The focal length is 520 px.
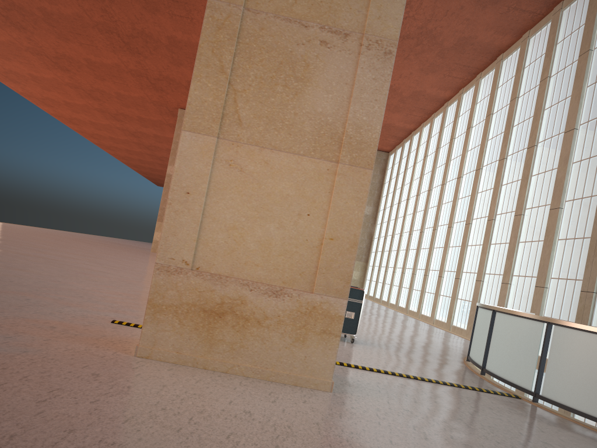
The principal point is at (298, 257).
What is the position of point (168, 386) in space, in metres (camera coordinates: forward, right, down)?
(6.58, -1.66, 1.64)

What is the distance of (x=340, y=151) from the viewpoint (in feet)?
26.5

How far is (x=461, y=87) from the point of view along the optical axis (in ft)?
128

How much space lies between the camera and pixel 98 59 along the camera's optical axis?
161ft

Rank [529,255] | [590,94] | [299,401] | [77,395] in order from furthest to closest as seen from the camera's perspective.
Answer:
1. [529,255]
2. [590,94]
3. [299,401]
4. [77,395]

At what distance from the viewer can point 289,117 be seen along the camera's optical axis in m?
8.03

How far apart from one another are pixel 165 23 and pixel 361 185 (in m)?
35.4

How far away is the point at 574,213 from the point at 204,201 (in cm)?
1862

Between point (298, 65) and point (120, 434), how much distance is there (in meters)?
5.91

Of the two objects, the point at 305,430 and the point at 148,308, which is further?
the point at 148,308

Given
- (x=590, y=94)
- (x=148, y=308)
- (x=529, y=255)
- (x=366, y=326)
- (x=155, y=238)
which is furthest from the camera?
(x=155, y=238)

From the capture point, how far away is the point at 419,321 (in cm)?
3009

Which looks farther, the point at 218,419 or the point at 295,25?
the point at 295,25

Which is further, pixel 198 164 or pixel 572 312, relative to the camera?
pixel 572 312

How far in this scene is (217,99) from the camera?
793 centimetres

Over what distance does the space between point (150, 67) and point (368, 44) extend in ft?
149

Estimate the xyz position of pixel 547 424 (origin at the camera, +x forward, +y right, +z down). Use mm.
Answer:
(8726, 4215, 2825)

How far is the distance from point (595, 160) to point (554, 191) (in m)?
2.57

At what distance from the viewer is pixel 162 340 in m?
7.87

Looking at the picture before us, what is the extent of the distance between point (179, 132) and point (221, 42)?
5603 cm

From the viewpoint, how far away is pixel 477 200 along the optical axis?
106 ft

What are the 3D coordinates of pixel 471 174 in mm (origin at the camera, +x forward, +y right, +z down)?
(33932, 11408, -5503)

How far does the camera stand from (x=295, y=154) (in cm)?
803
